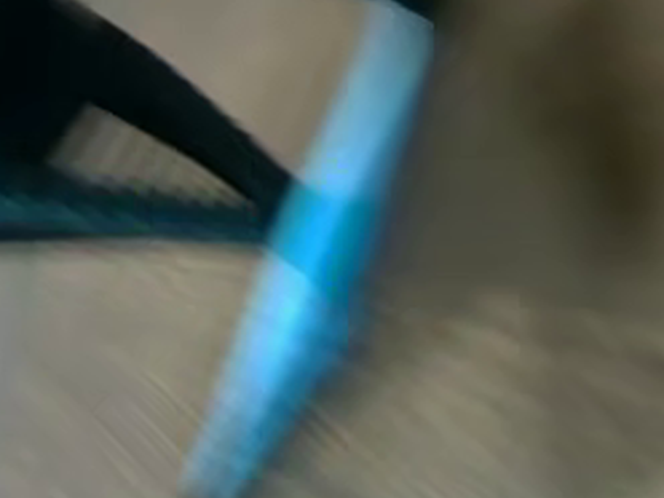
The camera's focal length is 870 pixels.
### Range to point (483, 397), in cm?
25.6

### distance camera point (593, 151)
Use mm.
242

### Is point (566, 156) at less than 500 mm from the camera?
yep

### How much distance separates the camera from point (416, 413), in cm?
28.3

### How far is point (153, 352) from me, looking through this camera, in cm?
51.7

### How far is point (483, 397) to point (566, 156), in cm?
7.6

